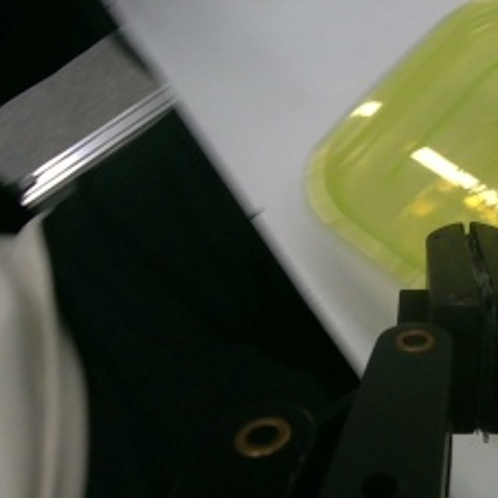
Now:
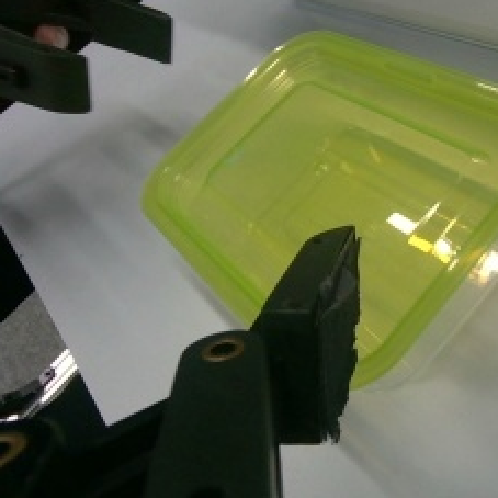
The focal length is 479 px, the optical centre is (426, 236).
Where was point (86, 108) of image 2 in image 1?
moved
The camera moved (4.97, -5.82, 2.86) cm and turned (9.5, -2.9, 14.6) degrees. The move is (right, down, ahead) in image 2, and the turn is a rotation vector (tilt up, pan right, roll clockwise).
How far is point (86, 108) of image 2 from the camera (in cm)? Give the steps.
Match in image 1: it moved, so can't triangulate
Estimated depth ≈ 18.1 cm
